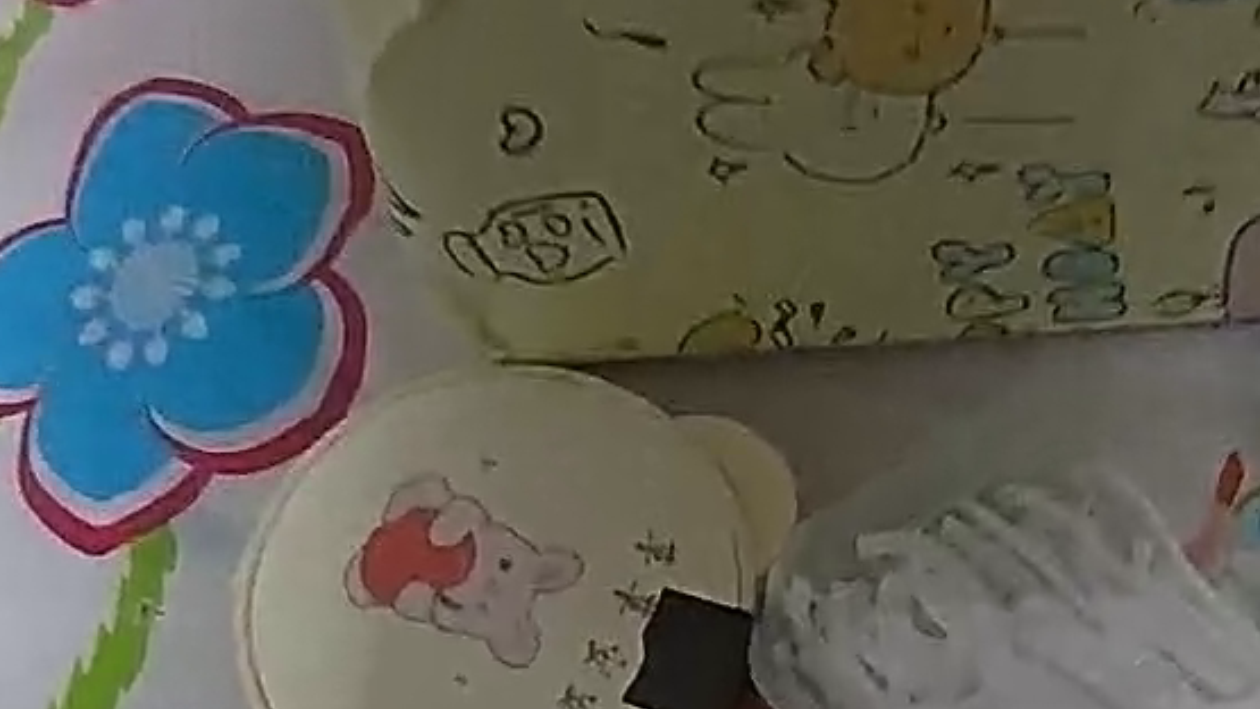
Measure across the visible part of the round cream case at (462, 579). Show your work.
Physical size ≈ 7.9 cm
Endpoints: (240, 620), (789, 519)
Apparent size = √((789 - 240)² + (620 - 519)²) = 558 px
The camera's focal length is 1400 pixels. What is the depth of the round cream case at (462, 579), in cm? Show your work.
Depth = focal length × physical size / apparent size = 1400 × 7.9 / 558 = 19.8 cm
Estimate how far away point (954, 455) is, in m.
0.207
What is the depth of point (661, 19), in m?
0.147
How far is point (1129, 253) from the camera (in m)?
0.191
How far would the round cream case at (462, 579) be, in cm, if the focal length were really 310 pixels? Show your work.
Depth = focal length × physical size / apparent size = 310 × 7.9 / 558 = 4.4 cm
